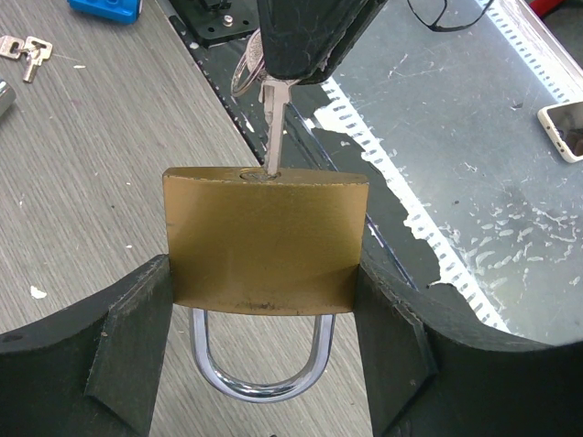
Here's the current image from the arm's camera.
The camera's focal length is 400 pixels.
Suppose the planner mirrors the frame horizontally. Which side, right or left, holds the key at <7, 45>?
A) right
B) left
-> A) right
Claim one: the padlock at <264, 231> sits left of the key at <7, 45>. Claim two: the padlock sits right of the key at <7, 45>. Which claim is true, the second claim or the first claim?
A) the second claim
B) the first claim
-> A) the second claim
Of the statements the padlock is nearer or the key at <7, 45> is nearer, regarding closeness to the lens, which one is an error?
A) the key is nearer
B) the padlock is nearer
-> A) the key is nearer
